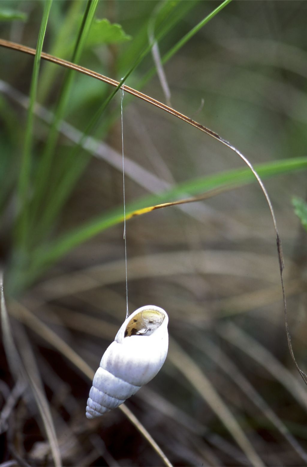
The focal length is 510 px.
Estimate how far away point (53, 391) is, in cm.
13.2
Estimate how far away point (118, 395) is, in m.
0.086
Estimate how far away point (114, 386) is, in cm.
8.6
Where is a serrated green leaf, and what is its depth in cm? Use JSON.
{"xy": [106, 33], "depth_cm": 10.6}
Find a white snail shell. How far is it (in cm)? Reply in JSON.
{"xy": [129, 360], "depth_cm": 8.5}
